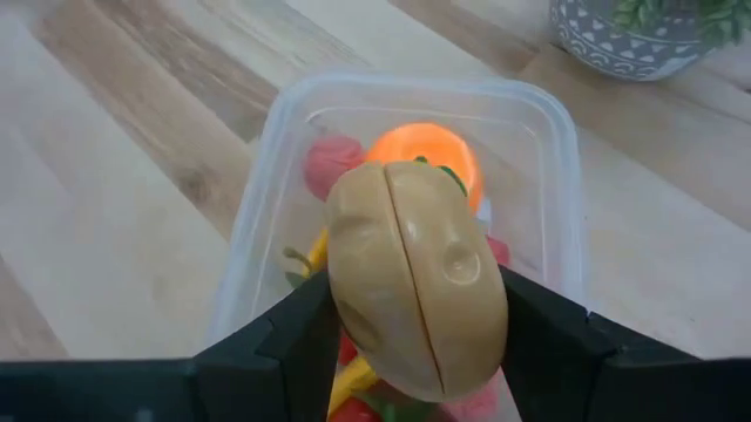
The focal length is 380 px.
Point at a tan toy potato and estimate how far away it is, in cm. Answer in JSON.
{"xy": [414, 278], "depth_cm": 7.1}
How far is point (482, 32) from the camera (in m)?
0.237
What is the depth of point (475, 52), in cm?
23.1
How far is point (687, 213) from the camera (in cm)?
18.8
